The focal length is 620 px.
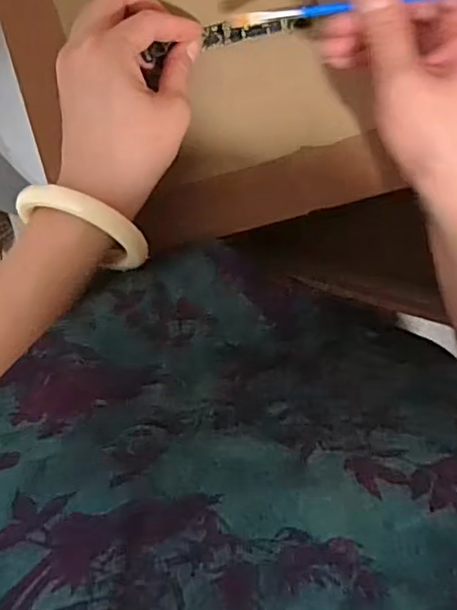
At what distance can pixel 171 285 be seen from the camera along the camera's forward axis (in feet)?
1.20

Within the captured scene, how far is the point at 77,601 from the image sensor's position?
18.0 cm

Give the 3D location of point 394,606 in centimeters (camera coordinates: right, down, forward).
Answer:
(4.5, 8.2, 19.1)

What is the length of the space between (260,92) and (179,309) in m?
0.15

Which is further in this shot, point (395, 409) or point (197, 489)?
point (395, 409)

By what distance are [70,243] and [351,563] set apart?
0.21 metres

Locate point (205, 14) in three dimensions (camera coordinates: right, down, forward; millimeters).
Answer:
(-14, -182, 370)

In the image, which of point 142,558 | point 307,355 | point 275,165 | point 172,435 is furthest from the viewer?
point 275,165

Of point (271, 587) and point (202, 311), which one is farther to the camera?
point (202, 311)

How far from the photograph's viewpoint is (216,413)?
0.838 feet

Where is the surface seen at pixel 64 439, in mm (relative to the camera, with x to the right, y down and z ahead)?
(-60, 48, 230)

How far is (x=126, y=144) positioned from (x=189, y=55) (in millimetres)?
84

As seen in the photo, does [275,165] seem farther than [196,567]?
Yes

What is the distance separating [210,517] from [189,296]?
0.18 m

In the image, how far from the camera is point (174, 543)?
19.4 centimetres

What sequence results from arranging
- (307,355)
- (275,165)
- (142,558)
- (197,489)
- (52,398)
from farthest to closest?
(275,165) → (307,355) → (52,398) → (197,489) → (142,558)

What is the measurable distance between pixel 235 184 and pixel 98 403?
204mm

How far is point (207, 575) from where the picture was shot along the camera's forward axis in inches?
7.43

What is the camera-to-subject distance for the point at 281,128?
1.308ft

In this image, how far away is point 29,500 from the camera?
203mm

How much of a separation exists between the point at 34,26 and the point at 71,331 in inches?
7.89

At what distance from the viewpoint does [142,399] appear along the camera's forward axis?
0.26m

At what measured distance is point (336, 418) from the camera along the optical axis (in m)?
0.26
